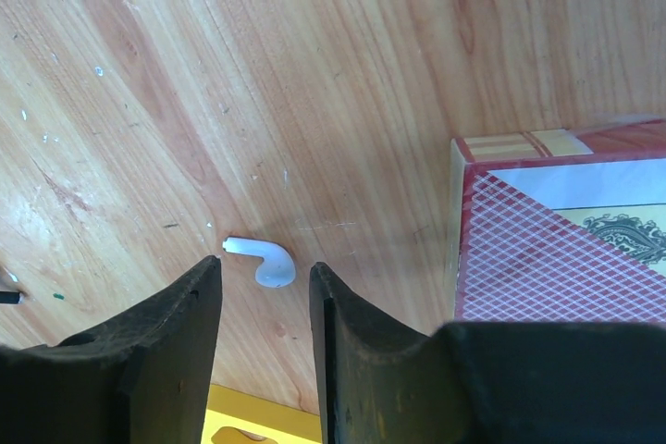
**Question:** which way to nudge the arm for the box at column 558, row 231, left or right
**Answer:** right

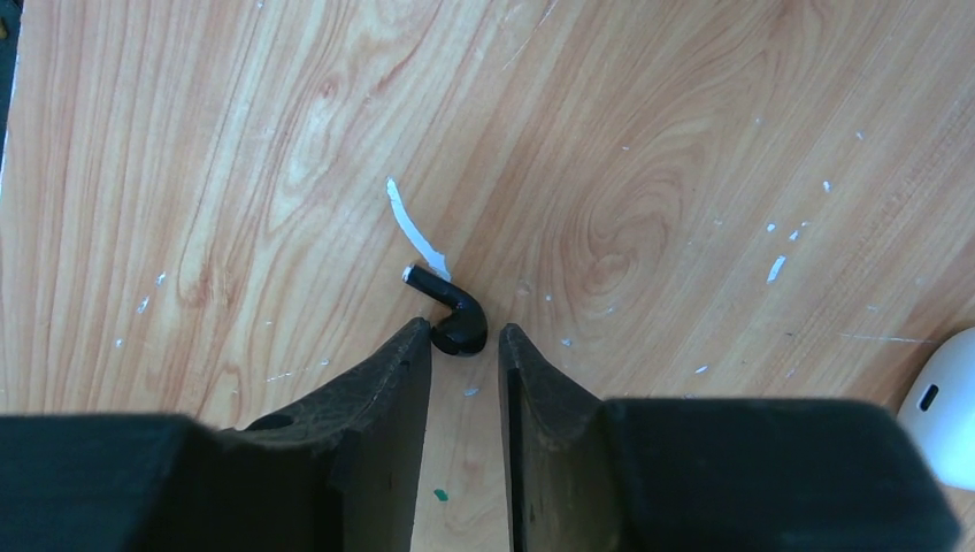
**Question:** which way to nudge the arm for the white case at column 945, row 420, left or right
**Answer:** right

